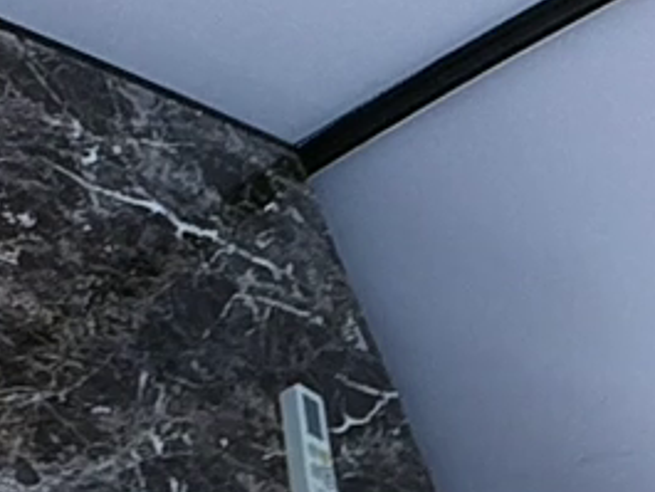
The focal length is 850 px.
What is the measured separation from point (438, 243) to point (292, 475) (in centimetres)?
41.0

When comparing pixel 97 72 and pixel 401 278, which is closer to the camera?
pixel 97 72

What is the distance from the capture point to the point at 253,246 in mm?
762

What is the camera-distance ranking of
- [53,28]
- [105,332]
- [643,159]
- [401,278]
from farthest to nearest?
[401,278]
[643,159]
[53,28]
[105,332]

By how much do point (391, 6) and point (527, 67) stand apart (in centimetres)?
19.8

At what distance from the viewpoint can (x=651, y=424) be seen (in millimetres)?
804

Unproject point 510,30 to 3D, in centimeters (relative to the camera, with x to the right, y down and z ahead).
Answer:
(20.1, -24.7, 92.8)

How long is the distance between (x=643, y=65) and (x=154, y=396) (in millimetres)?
635

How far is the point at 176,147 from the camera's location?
0.731 metres

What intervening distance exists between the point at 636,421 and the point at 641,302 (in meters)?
0.123

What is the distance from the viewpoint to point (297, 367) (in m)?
0.716

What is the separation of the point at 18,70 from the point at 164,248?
0.175m

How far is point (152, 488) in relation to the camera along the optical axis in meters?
0.491

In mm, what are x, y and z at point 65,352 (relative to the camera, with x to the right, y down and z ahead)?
(-157, 60, 490)

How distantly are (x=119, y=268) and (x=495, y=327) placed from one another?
0.467 meters

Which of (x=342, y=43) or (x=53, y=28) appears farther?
(x=342, y=43)

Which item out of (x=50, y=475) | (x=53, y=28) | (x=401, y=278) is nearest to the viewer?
(x=50, y=475)

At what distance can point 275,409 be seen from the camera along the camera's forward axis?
2.152 ft

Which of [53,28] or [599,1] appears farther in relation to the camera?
[599,1]

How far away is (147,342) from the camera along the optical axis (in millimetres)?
563

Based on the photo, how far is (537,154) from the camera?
91.4 cm

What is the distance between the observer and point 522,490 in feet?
2.812

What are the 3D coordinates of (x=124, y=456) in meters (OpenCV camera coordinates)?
(-0.123, 0.122, 0.487)
